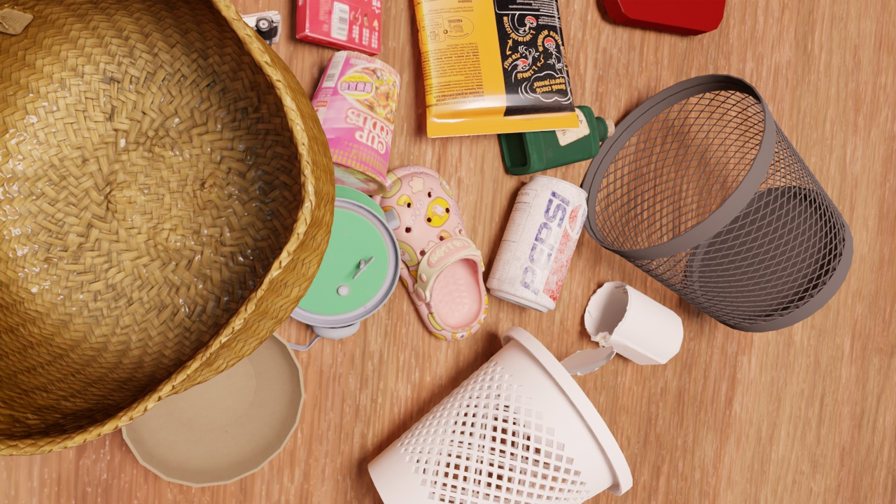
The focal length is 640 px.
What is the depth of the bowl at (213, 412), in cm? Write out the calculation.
Opposite edges: (140, 464), (300, 367)
Real size ≈ 16.8 cm
Size in the image = √((300 - 140)² + (464 - 367)²) = 187 px
Distance from the camera = focal length · real size / size in the image = 640 · 16.8 / 187 = 57.5 cm
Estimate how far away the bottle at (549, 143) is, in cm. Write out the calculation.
Opposite edges: (502, 162), (612, 123)
Real size ≈ 13.0 cm
Size in the image = √((612 - 502)² + (162 - 123)²) = 117 px
Distance from the camera = focal length · real size / size in the image = 640 · 13.0 / 117 = 71.1 cm
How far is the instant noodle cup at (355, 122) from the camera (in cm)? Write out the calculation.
Opposite edges: (360, 52), (342, 185)
Real size ≈ 12.4 cm
Size in the image = √((360 - 342)² + (185 - 52)²) = 134 px
Distance from the camera = focal length · real size / size in the image = 640 · 12.4 / 134 = 59.2 cm
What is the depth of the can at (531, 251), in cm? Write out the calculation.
Opposite edges: (560, 179), (518, 304)
Real size ≈ 14.4 cm
Size in the image = √((560 - 518)² + (304 - 179)²) = 132 px
Distance from the camera = focal length · real size / size in the image = 640 · 14.4 / 132 = 69.8 cm
